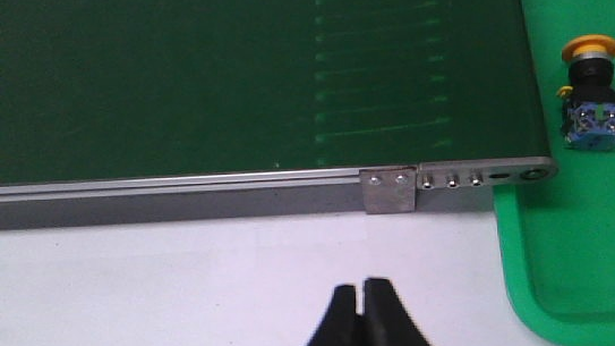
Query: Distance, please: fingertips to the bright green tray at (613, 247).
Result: 11.5 inches
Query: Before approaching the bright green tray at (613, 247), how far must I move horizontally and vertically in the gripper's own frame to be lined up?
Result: right 6.2 inches, down 4.0 inches
